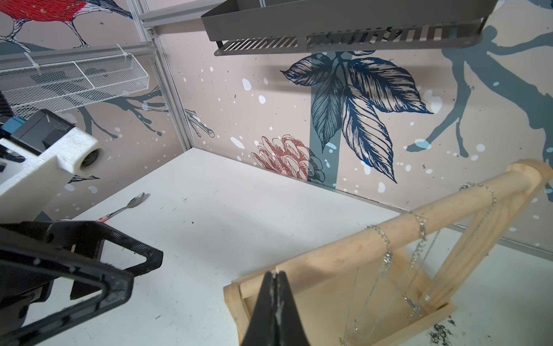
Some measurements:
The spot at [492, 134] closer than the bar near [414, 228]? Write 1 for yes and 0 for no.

0

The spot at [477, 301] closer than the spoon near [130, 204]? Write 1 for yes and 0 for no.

1

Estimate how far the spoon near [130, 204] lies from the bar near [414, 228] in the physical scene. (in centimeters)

66.0

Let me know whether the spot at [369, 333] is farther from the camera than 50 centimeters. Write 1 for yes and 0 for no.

0

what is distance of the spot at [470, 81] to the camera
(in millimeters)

326

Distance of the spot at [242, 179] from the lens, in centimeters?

61.1

